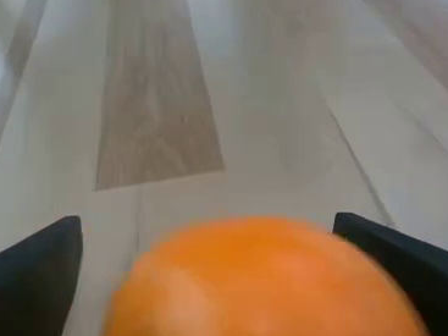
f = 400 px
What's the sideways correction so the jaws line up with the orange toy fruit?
0.3 cm to the right.
